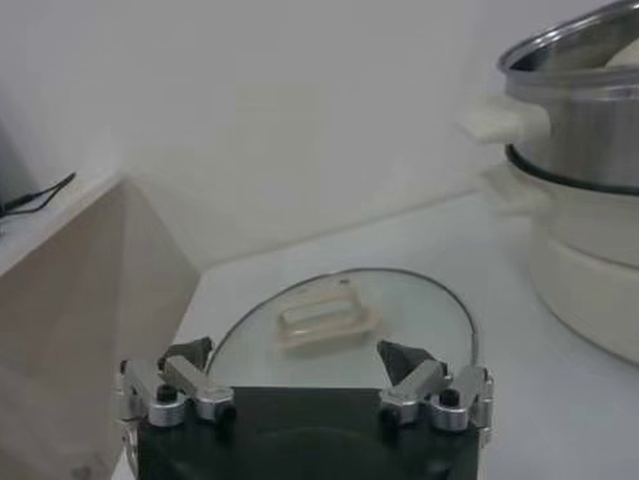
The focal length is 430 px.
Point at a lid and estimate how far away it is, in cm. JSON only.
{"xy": [301, 342], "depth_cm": 42.7}
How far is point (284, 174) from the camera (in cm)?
65.3
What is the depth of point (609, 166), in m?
0.256
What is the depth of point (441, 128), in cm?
60.2
